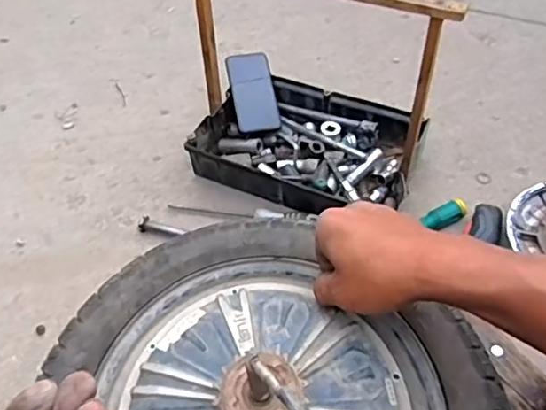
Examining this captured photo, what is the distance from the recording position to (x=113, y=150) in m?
1.094

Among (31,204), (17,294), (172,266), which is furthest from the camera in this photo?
(31,204)

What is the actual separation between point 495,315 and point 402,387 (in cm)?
11.6

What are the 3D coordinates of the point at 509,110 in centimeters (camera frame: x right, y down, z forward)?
(46.1, -18.6, 111.3)

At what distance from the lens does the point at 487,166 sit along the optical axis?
1026mm

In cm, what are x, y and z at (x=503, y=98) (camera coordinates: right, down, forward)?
(45.5, -21.1, 112.8)

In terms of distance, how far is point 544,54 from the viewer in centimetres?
118.9

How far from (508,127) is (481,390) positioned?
2.471 feet

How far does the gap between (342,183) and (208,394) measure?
0.589m

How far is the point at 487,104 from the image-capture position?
1.119 meters

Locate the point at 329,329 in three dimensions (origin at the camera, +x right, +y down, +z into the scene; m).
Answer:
(0.045, 0.099, 0.472)

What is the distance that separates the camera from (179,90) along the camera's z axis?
1.187 meters

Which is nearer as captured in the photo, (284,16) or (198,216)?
(198,216)

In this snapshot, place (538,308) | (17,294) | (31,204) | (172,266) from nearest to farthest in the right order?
(538,308) → (172,266) → (17,294) → (31,204)

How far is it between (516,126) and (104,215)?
2.553 ft

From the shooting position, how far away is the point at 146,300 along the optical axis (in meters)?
0.516

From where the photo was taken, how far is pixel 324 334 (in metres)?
0.470

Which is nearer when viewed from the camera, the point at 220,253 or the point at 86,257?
the point at 220,253

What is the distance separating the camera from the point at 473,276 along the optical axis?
0.376 meters

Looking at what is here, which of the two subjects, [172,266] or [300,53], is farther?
[300,53]

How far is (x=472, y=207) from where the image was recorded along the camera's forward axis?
0.965m

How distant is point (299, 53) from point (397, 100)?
25.6cm

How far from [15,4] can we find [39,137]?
49.1 centimetres
